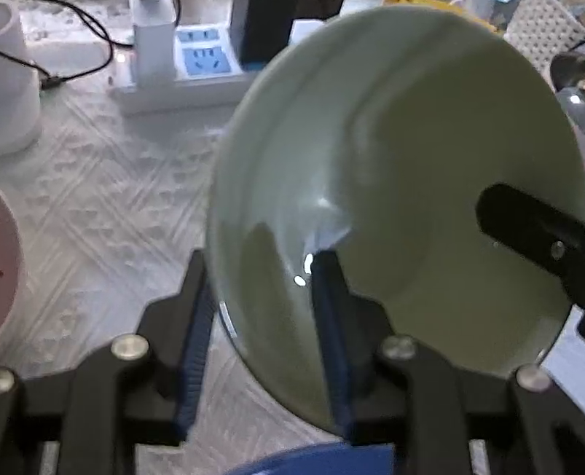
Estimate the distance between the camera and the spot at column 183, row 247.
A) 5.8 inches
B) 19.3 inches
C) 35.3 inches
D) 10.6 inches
D
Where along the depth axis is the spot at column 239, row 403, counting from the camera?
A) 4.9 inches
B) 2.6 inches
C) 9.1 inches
C
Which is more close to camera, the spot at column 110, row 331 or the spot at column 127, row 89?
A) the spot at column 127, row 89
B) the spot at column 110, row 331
B
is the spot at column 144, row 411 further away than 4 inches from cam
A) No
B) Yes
A
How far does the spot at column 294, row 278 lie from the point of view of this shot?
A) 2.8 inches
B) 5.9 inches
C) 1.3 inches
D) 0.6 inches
B
